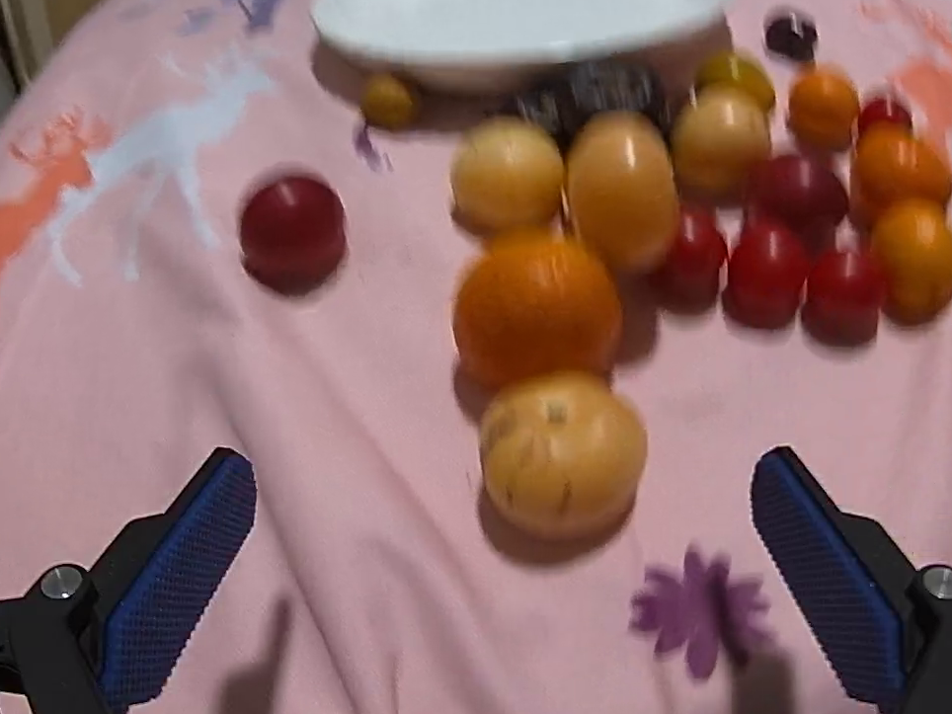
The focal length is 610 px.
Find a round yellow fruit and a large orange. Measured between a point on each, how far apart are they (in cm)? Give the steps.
Round yellow fruit: at (562, 448), depth ≈ 13.4 cm
Large orange: at (540, 301), depth ≈ 15.6 cm
Offset in the image plane ≈ 3.3 cm
Depth offset = 15.6 − 13.4 = 2.2 cm
Straight-line distance = √(offset in the image plane² + depth offset²) = √(3.3² + 2.2²) = 4.0 cm
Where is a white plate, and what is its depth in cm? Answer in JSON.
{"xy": [491, 3], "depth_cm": 36.6}
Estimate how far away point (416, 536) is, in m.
0.14
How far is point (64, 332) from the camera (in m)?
0.21
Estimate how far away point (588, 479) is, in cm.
13.1
